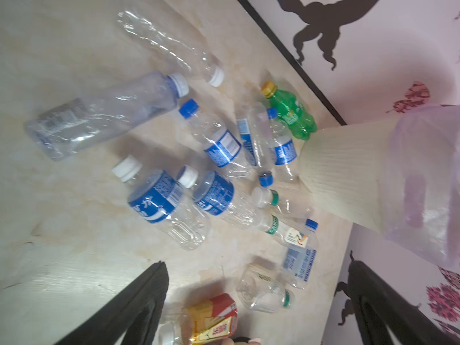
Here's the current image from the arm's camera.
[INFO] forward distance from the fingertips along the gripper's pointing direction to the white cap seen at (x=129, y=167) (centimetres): 17
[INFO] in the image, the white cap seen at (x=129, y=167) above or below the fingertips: above
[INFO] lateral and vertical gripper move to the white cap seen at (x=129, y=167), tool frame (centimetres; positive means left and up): 16, -3
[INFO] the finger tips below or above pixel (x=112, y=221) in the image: below
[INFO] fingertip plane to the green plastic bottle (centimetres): 36
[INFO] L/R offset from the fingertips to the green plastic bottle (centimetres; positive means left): -9
